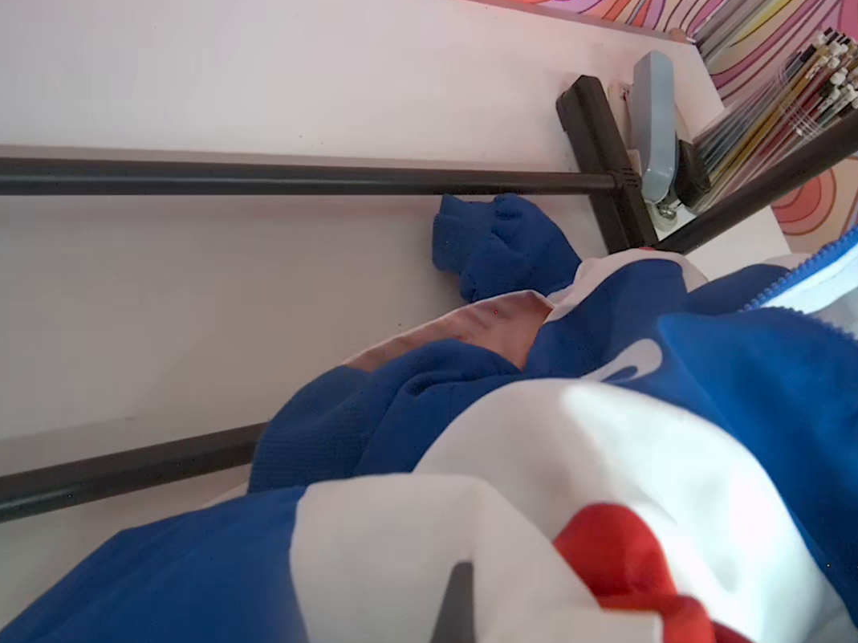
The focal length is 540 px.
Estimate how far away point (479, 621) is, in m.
0.078
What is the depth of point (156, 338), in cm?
31.5
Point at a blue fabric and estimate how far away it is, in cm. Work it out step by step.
Location: (501, 243)
Endpoints: (431, 249), (569, 246)
Size in the image = √((569 - 431)² + (249 - 246)²) = 138 px
Actual size ≈ 11.0 cm
Depth = focal length × actual size / size in the image = 540 × 11.0 / 138 = 43.0 cm
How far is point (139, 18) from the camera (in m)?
0.385
